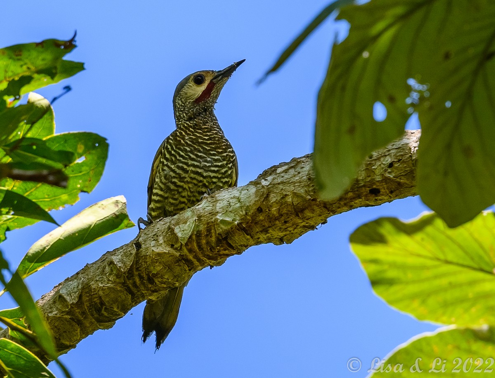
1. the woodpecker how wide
6.8 centimeters
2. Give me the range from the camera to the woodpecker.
63.4 centimeters
